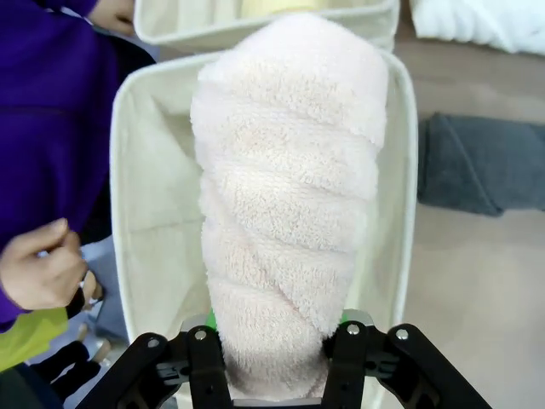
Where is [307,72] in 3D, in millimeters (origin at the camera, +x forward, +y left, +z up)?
(81, -10, 39)

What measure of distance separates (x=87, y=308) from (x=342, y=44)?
7.281 ft

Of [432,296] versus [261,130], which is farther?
[432,296]

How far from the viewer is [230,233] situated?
0.096 m

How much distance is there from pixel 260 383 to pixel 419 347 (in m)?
0.059

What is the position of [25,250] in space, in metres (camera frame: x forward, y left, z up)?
(0.254, 0.265, -0.043)

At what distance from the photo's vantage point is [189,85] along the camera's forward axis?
236 mm

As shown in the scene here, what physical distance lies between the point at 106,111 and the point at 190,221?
251 mm

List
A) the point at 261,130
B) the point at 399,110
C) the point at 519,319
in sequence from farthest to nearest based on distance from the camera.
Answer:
the point at 519,319 > the point at 399,110 > the point at 261,130

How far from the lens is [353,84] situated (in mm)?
84

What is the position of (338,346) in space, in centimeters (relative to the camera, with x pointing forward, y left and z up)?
(9.5, -2.2, -4.6)

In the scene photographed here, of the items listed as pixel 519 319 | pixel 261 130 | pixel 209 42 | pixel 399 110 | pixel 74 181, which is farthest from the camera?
pixel 74 181

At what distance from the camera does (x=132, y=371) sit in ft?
0.274

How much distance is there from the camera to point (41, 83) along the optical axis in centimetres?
28.1

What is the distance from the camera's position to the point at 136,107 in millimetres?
235

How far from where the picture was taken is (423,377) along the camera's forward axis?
3.11 inches

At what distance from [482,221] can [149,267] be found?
0.332 metres

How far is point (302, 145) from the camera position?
0.284ft

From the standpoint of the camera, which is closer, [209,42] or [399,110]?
[399,110]

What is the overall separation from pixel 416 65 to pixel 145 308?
1.156 feet

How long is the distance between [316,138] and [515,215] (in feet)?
0.976

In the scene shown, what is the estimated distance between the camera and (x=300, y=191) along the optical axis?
88mm

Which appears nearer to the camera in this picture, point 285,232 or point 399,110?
point 285,232
